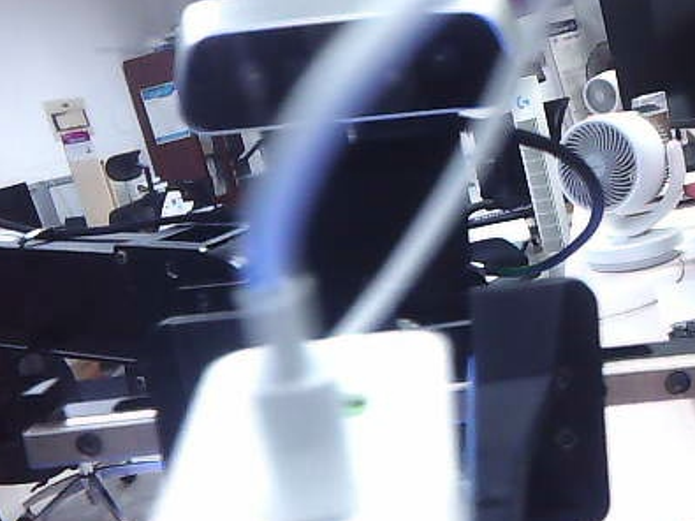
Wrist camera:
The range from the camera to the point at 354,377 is 10.9 centimeters.
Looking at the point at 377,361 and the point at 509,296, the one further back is the point at 509,296.
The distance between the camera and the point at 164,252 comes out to 32.0 centimeters.
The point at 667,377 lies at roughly 19.0 centimeters from the camera.
